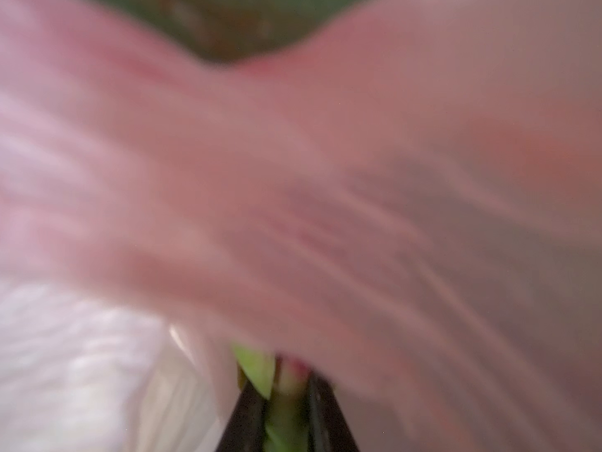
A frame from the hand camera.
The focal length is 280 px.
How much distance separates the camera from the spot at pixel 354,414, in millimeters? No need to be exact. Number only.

131

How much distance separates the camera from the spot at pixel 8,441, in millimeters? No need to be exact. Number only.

93

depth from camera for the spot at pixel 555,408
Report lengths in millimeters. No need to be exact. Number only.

149

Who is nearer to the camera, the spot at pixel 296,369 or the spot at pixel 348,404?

spot at pixel 296,369

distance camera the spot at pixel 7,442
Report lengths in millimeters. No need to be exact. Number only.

93

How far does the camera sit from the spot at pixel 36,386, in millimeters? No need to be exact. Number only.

98

